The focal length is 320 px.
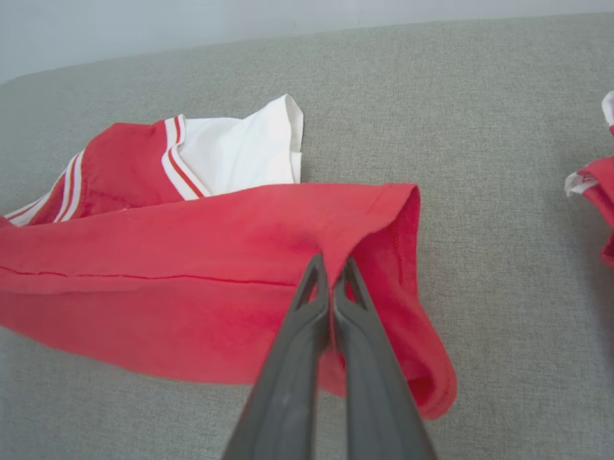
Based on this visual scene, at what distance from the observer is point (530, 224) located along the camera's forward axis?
0.580 feet

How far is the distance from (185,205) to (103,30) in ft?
1.862

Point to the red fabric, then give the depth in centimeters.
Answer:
[189, 255], 17.7 centimeters

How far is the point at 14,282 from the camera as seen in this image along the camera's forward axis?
0.200 metres

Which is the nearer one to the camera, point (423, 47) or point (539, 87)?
point (539, 87)

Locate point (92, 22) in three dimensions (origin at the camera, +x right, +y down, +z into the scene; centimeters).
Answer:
(-36.6, -35.5, 55.8)

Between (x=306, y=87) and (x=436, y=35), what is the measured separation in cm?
13.6

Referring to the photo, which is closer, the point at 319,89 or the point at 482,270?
the point at 482,270

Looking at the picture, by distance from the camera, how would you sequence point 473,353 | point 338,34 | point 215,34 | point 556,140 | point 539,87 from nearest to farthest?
point 473,353
point 556,140
point 539,87
point 338,34
point 215,34

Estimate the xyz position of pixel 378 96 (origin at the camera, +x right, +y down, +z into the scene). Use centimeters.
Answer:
(6.0, -11.1, 25.5)

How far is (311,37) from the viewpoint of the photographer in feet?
1.082

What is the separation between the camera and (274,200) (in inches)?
6.80

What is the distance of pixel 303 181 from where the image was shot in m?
0.232

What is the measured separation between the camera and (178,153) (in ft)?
0.839

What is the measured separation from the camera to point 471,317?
166mm

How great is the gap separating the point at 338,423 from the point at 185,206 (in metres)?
0.154

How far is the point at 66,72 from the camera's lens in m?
0.440

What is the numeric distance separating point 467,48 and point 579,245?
200mm
